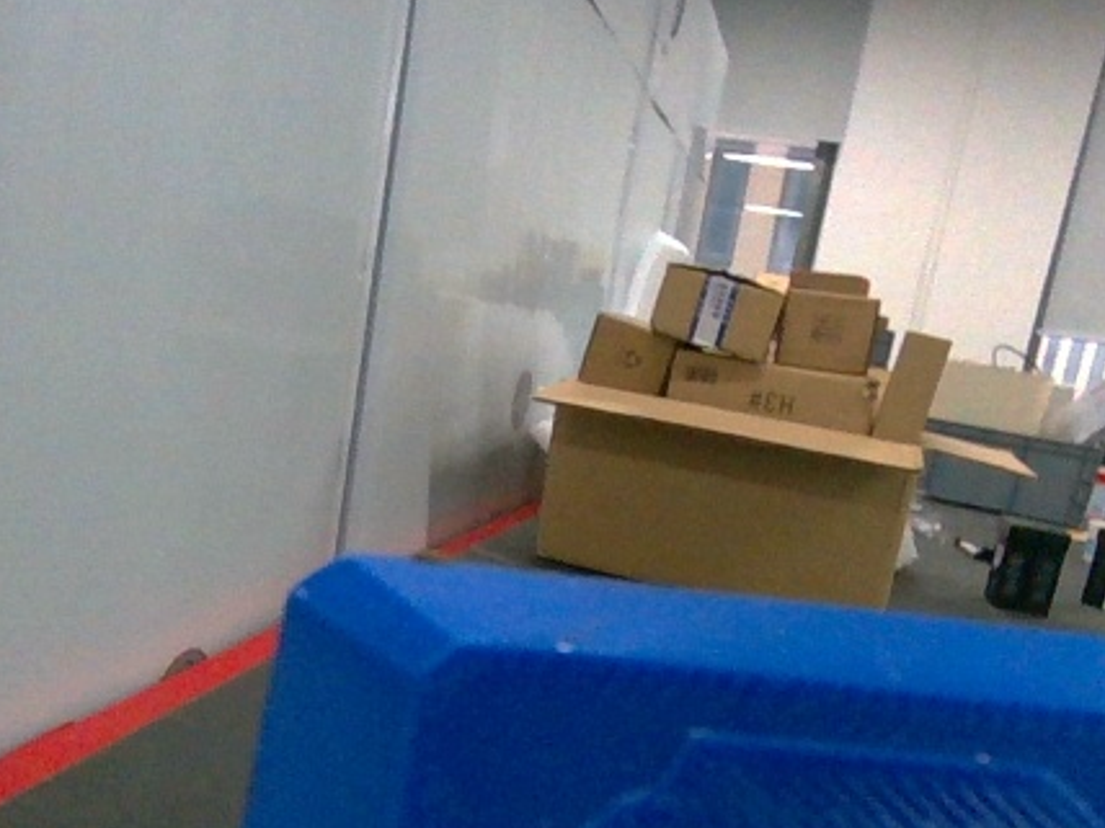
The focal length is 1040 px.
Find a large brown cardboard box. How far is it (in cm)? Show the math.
Pixel: (770, 390)
Endpoints: (671, 374), (873, 407)
Apparent size = √((873 − 671)² + (407 − 374)²) = 205 px
Actual size ≈ 27.1 cm
Depth = focal length × actual size ÷ apparent size = 1040 × 27.1 ÷ 205 = 137.5 cm
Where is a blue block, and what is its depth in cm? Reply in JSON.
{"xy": [460, 718], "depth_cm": 6.9}
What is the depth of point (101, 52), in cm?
69.9
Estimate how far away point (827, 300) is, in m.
1.354
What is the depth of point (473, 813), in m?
0.069
